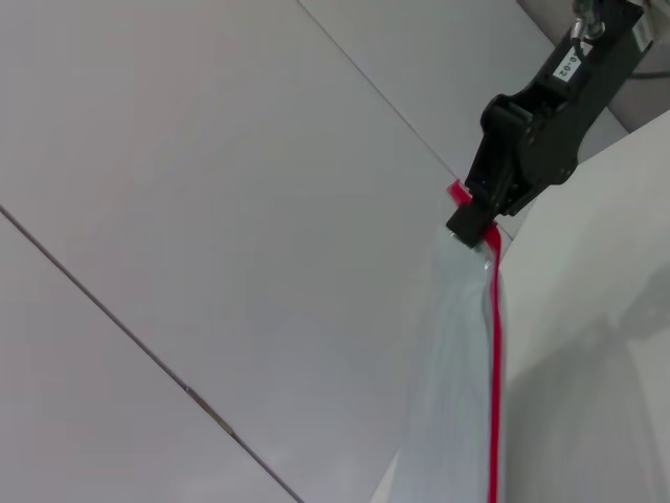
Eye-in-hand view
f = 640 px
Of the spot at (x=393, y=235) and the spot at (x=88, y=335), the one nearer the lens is the spot at (x=88, y=335).
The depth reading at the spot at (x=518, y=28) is 25 in.
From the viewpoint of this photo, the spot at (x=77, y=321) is 16 in away.
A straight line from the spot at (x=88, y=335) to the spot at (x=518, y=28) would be 19 in long.
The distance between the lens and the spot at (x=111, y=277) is 16 in.
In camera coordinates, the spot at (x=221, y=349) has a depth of 17 in.
